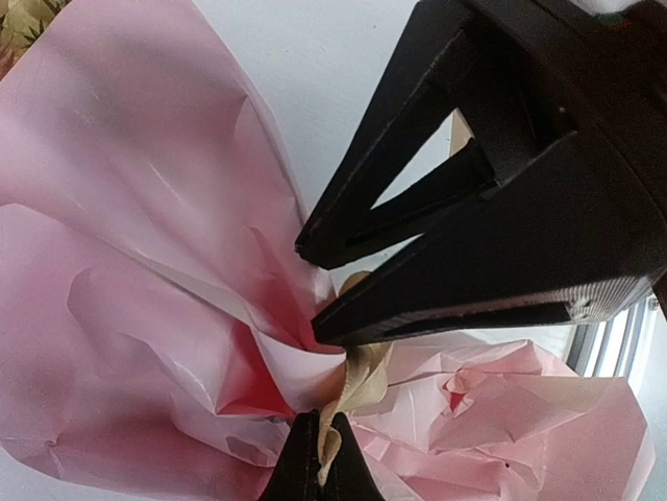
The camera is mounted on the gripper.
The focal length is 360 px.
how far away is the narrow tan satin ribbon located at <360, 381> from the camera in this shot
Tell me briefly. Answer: The narrow tan satin ribbon located at <360, 381> lies at roughly 9.3 centimetres from the camera.
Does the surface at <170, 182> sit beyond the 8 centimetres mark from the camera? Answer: yep
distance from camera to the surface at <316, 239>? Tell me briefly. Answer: The range from the camera to the surface at <316, 239> is 10.1 centimetres.
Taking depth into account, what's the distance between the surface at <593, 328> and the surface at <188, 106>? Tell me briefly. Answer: The surface at <593, 328> and the surface at <188, 106> are 28.1 centimetres apart.
